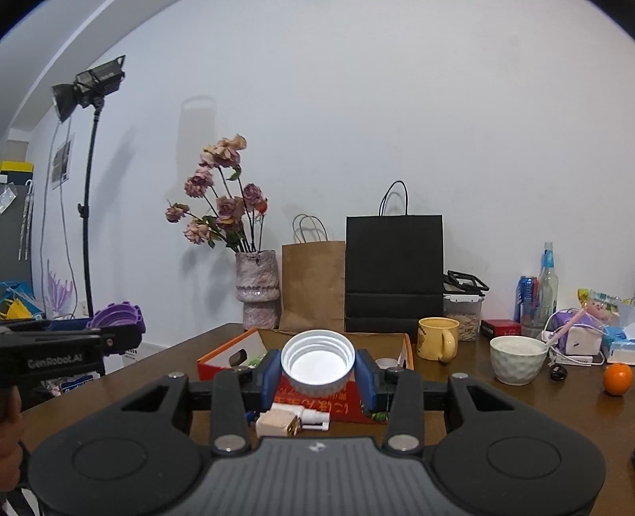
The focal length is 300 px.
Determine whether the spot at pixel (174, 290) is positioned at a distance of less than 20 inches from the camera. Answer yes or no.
no
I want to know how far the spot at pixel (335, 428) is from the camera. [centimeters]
Estimated at 37.2 centimeters.
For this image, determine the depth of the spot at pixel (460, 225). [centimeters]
75.7 centimeters from the camera.
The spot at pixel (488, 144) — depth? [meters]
Looks like 0.690 meters.
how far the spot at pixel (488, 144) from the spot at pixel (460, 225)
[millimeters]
About 271 millimeters apart.
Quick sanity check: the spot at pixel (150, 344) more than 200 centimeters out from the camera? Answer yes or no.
no
